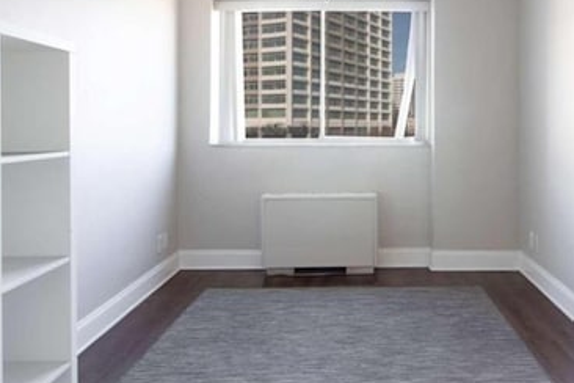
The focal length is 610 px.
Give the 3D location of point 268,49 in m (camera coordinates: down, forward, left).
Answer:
(-1.28, 5.43, 0.16)

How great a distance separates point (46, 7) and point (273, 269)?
2923mm

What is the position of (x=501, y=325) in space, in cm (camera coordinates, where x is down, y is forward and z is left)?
(82, 372, -131)

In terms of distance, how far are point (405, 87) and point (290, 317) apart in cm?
249

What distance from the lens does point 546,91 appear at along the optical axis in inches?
170

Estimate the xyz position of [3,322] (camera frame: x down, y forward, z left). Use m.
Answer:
(0.43, 2.15, 0.95)

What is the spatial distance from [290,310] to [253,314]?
266 millimetres

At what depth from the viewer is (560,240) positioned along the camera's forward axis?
413 centimetres

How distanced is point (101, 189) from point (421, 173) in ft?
9.17

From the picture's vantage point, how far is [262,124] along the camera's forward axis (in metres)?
5.49

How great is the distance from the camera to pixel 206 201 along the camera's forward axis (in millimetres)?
5423

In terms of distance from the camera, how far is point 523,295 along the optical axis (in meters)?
4.39

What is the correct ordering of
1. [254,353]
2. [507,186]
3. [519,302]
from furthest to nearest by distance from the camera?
1. [507,186]
2. [519,302]
3. [254,353]

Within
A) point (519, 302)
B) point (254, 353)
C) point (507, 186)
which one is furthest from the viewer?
point (507, 186)

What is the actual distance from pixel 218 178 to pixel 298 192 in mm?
713

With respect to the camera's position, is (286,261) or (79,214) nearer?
(79,214)

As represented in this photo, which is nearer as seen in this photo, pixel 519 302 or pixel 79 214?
pixel 79 214

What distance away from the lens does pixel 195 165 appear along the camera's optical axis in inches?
212

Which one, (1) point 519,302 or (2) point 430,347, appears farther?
(1) point 519,302

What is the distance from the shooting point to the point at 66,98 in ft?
6.82

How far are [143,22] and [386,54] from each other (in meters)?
2.20

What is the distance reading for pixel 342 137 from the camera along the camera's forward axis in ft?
18.0

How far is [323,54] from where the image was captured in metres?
5.41
